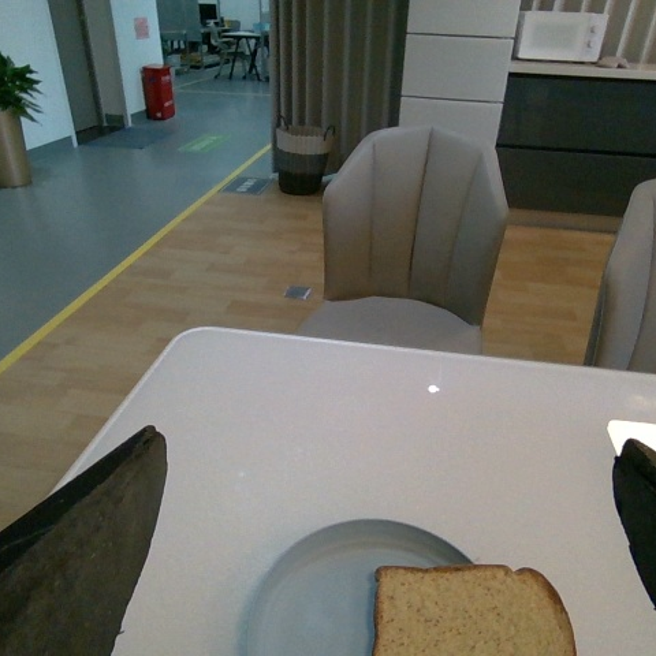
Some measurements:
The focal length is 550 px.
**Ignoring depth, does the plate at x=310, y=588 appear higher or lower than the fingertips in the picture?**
lower

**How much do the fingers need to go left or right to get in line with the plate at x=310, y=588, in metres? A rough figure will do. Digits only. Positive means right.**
-0.03

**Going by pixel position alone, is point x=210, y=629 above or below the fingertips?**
below

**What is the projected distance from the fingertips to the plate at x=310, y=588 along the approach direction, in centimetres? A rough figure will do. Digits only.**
21

